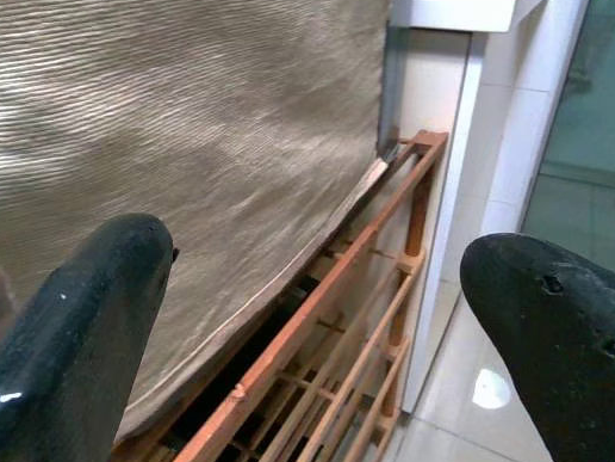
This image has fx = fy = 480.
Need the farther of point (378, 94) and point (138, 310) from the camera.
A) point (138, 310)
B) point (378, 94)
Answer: B) point (378, 94)
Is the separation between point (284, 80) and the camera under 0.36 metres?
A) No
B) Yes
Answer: B) Yes
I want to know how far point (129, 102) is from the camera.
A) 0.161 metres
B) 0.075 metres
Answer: A) 0.161 metres
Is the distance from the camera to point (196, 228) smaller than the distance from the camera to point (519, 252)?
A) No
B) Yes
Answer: A) No
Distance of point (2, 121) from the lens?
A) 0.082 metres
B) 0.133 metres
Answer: B) 0.133 metres
